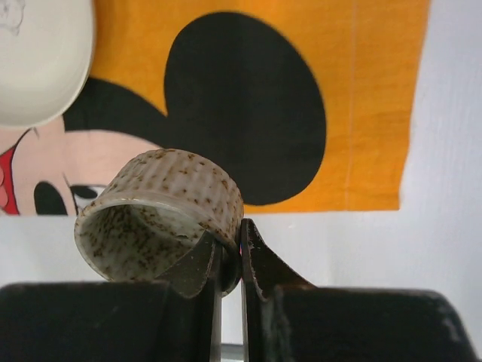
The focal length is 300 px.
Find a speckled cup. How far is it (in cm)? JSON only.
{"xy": [169, 195], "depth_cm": 11.1}
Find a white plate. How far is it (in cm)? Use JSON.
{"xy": [47, 35], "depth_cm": 24.5}
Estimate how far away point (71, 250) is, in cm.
34.8
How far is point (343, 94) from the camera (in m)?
0.23
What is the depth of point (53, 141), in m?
0.29
